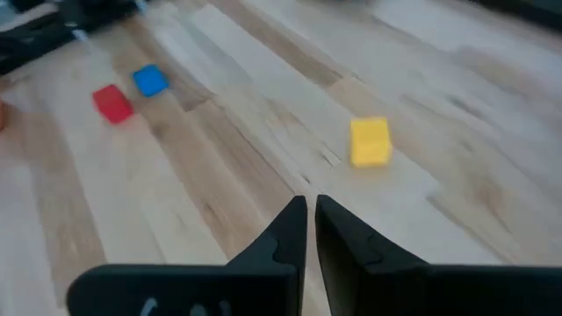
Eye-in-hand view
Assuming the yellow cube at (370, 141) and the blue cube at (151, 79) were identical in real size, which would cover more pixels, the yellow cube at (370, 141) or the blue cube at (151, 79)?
The yellow cube.
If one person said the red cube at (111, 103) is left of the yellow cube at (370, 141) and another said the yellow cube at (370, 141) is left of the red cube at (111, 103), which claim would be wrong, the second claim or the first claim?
The second claim.
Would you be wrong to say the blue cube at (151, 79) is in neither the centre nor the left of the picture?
Yes.
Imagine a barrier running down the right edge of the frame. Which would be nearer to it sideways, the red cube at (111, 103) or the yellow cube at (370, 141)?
The yellow cube.
